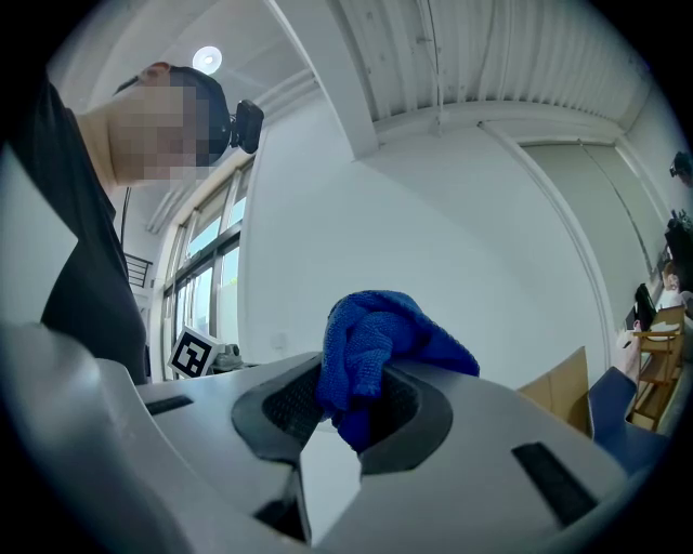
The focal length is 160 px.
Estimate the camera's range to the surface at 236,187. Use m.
2.332 m

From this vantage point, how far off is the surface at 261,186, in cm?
141.3 cm

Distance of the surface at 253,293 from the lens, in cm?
105.2 cm

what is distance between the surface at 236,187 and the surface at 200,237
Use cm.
108.5 cm

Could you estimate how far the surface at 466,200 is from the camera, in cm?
74.5 cm

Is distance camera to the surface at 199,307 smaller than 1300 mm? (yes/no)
No

